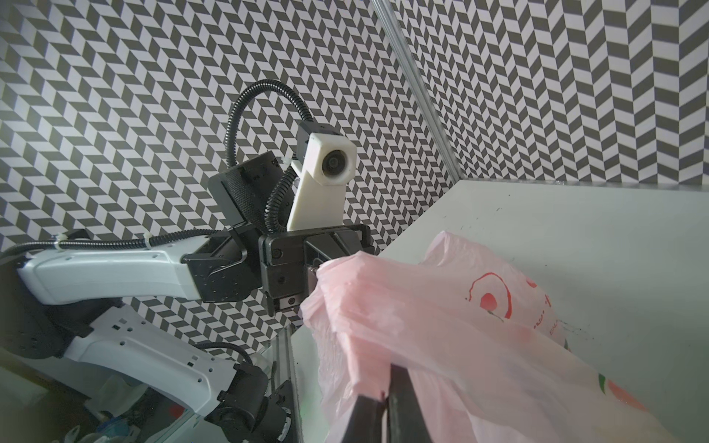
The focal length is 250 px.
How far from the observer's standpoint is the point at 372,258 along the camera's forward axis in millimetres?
111

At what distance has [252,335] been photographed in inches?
28.13

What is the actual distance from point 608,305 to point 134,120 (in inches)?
35.33

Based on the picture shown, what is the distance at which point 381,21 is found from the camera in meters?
0.683

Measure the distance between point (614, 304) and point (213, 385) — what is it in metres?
0.572

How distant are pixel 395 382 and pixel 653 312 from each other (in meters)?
0.381

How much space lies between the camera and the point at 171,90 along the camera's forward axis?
541mm

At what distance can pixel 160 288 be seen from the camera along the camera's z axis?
279 mm

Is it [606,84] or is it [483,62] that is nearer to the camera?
[606,84]

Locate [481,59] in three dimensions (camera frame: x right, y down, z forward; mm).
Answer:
(228, -357, 547)

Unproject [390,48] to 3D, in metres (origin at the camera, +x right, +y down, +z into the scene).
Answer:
(0.037, -0.493, 0.709)

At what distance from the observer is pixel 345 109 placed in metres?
0.701

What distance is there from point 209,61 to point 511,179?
0.791 meters

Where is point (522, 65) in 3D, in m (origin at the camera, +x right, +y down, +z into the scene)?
(0.284, -0.308, 0.488)

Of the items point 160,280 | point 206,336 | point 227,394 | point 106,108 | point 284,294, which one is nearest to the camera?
point 284,294

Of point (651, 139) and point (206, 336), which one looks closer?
point (651, 139)

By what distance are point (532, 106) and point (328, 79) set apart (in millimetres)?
497

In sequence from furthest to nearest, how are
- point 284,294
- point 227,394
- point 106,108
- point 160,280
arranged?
1. point 106,108
2. point 227,394
3. point 160,280
4. point 284,294

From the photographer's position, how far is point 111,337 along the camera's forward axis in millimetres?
327

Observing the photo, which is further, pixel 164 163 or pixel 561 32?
pixel 164 163

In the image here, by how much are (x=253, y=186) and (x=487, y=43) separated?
55.2 cm

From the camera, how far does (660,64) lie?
1.138ft

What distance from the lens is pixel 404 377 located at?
7.8 cm
